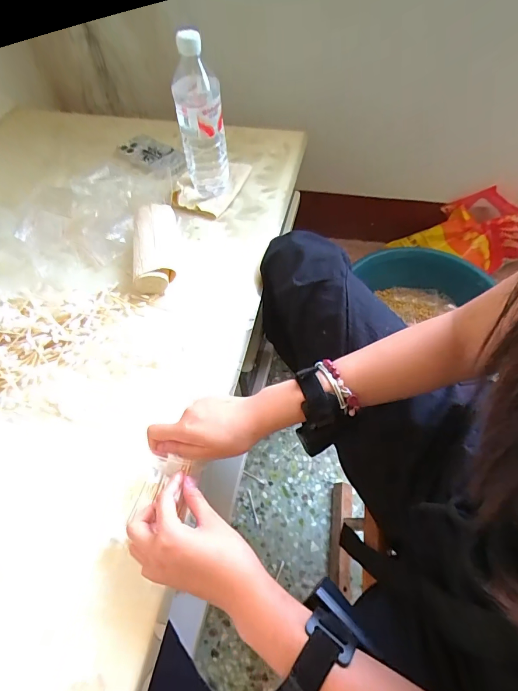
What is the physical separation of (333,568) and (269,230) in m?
0.616

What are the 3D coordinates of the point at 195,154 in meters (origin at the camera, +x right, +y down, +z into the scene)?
(-0.096, -0.287, 0.551)

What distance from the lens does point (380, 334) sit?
46.6cm

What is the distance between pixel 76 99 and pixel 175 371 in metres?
0.918

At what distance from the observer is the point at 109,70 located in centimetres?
86.7

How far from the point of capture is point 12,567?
0.359 m

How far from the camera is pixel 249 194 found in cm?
61.2

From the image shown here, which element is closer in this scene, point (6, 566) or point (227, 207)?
point (6, 566)

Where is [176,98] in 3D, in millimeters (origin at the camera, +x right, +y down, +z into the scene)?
(-118, -353, 523)

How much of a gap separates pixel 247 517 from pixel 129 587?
436 millimetres

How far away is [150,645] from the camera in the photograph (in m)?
0.321

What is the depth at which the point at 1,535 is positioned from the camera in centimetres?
37.2

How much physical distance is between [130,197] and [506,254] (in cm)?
93.3

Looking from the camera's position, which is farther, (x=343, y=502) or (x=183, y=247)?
(x=343, y=502)

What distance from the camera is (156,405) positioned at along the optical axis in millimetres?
445

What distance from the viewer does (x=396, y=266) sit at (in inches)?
35.33

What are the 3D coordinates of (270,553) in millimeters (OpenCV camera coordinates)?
(23, 404, 711)

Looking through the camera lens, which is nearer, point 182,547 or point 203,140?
point 182,547

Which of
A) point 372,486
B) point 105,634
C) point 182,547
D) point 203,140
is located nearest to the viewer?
point 182,547

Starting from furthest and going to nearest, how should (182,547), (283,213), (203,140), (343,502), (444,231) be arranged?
1. (444,231)
2. (343,502)
3. (283,213)
4. (203,140)
5. (182,547)

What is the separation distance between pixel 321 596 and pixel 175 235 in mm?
507

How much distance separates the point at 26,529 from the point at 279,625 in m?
0.275

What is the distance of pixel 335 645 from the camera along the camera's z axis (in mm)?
256
